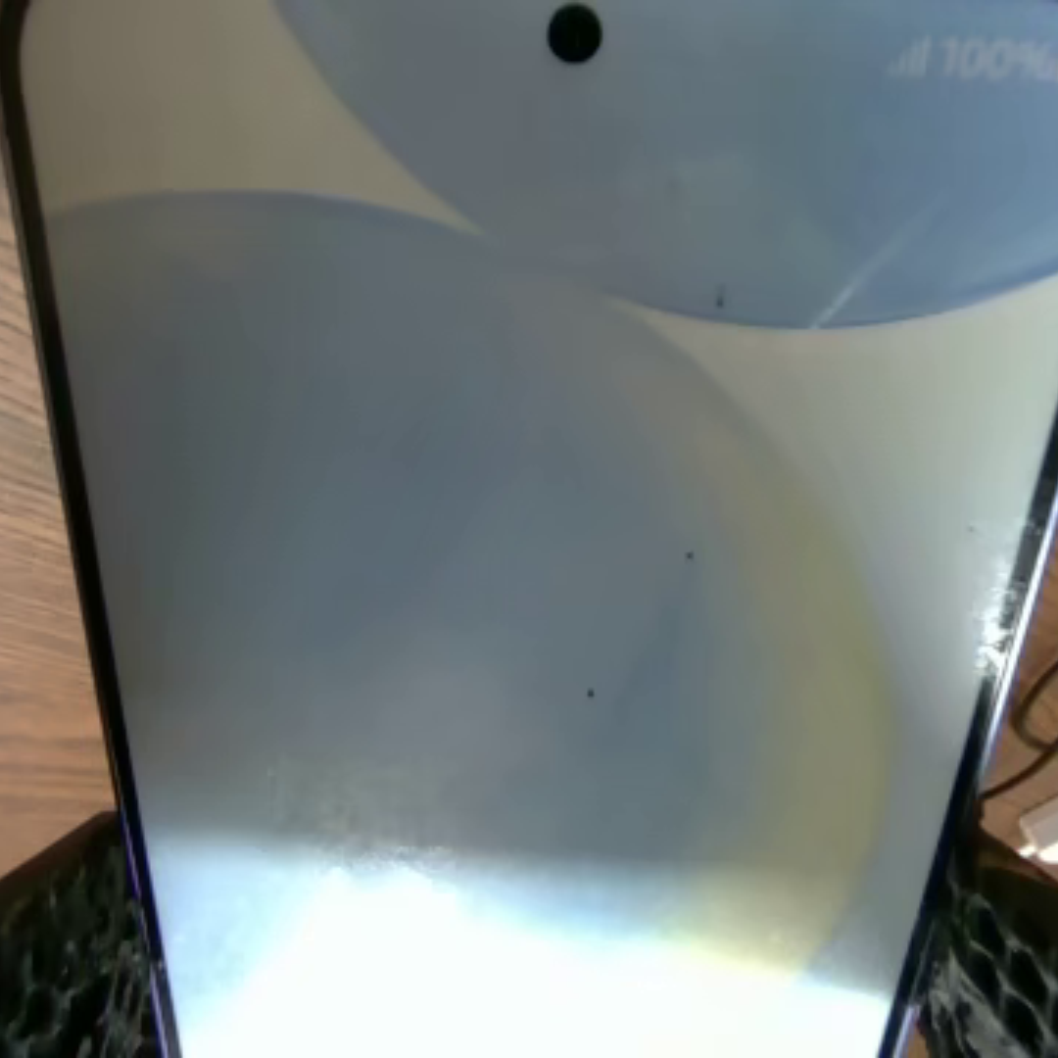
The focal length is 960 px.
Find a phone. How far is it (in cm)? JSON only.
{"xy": [571, 307], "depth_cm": 6.4}
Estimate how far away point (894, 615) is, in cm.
7.2
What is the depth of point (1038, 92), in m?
0.06
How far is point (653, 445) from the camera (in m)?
0.07
